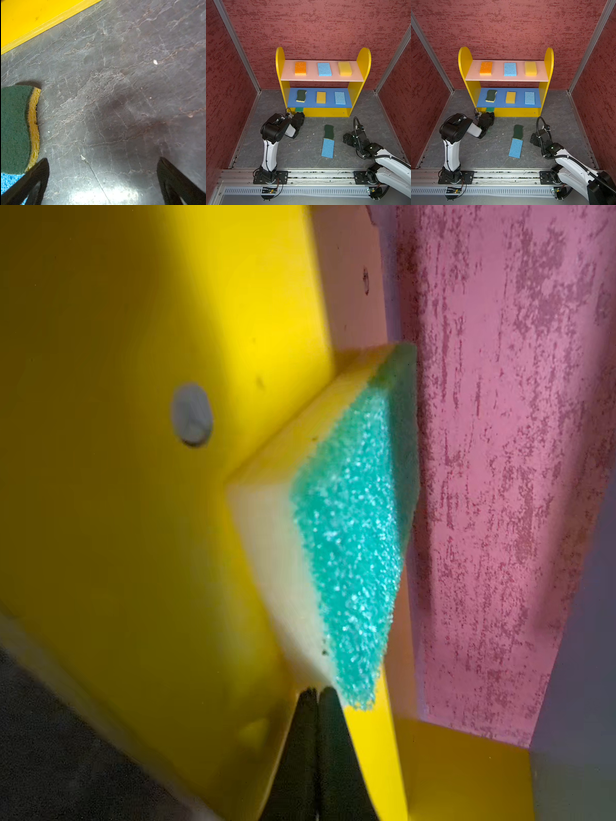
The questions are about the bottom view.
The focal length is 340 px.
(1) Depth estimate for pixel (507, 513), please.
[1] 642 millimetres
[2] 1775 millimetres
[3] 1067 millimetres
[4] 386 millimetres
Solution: [4]
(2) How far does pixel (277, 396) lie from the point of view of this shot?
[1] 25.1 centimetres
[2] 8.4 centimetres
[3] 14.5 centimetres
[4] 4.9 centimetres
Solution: [2]
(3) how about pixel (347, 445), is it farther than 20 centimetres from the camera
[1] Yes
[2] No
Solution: [2]
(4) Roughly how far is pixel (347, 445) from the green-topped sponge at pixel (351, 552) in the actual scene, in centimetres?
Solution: 2.5 centimetres
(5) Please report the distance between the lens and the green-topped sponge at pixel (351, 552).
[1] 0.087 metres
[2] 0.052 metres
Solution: [1]
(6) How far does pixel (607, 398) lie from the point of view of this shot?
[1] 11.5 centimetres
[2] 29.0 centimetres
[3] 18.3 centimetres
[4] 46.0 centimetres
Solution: [2]
